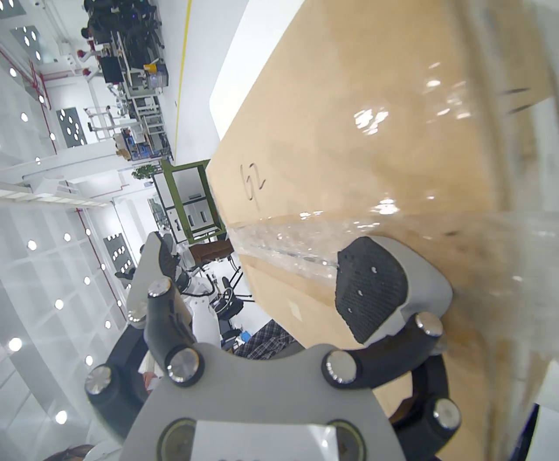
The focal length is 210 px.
| estimated depth of pixel x=361, y=110 | 8.0 cm |
| closer to viewer pixel x=73, y=280 vs pixel x=173, y=190 | Pixel x=173, y=190 |
| farther from viewpoint pixel x=395, y=249 vs pixel x=54, y=372 | Pixel x=54, y=372 |
| measured depth of pixel x=470, y=243 | 6.3 cm |
| range to pixel x=355, y=311 | 9.6 cm |
